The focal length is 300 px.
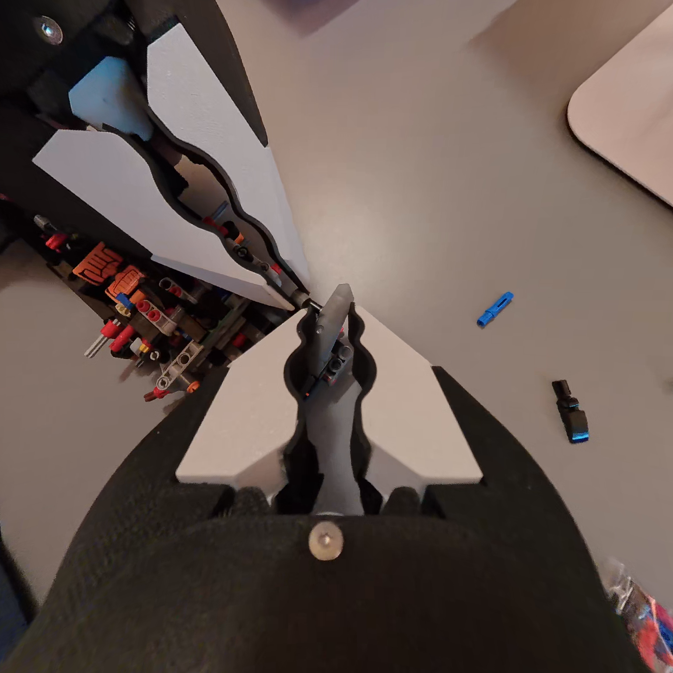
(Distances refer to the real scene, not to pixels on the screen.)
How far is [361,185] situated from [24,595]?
1.036ft

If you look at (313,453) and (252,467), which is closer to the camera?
(252,467)

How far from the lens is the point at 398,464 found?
0.07 m

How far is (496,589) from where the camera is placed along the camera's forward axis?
0.04 m

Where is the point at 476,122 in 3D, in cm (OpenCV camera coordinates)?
(9.0, -13.9, 19.6)

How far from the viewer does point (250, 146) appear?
11.1 centimetres

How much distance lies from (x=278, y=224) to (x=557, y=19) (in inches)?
9.95

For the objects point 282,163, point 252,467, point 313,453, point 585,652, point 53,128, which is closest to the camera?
point 585,652

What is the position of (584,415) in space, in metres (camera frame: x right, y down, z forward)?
(0.124, 0.040, 0.153)

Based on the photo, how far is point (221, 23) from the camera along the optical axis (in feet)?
0.32

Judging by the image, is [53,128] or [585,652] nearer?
[585,652]

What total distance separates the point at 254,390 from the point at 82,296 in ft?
0.55

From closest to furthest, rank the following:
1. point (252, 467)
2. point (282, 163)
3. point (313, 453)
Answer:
point (252, 467)
point (313, 453)
point (282, 163)

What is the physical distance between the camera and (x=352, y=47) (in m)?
0.21

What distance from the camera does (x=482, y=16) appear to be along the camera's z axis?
0.688 feet

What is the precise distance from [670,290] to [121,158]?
0.872 ft

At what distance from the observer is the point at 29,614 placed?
0.535 ft

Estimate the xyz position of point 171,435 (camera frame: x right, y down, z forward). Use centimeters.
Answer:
(-4.0, 2.4, 7.0)

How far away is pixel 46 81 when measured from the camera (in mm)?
85

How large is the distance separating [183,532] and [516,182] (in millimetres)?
231

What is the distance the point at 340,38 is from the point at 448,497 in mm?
295

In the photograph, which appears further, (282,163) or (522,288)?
(282,163)

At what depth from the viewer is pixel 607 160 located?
18.1cm
